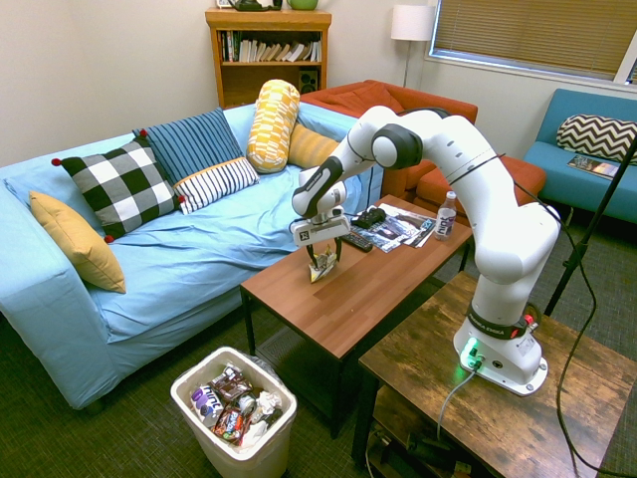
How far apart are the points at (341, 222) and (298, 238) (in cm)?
16.0
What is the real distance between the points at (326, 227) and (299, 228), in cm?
9.7
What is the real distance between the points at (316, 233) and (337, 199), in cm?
18.0
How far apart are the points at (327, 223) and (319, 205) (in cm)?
18.5
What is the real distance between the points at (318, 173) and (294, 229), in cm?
29.8
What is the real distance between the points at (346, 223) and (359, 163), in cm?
35.8
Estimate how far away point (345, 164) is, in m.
1.034
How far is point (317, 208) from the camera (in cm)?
116.5
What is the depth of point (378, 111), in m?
0.942
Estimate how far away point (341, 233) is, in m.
1.367
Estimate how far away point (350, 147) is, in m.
1.013
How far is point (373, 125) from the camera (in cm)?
94.2
